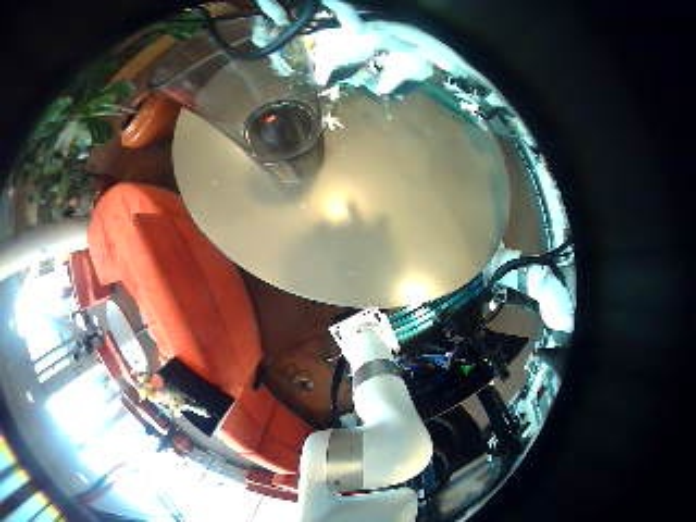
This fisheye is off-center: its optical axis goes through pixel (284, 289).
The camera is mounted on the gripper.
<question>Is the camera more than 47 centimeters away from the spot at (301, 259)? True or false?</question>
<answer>false</answer>
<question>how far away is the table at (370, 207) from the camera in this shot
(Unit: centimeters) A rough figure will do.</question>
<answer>approx. 24 centimeters</answer>
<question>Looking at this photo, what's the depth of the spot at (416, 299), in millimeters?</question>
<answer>approx. 258 millimeters</answer>
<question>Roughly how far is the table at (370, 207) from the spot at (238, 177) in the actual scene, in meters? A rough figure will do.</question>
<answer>approx. 0.26 meters</answer>
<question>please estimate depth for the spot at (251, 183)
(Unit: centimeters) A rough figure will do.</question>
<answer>approx. 28 centimeters</answer>
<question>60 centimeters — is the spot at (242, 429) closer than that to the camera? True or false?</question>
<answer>false</answer>
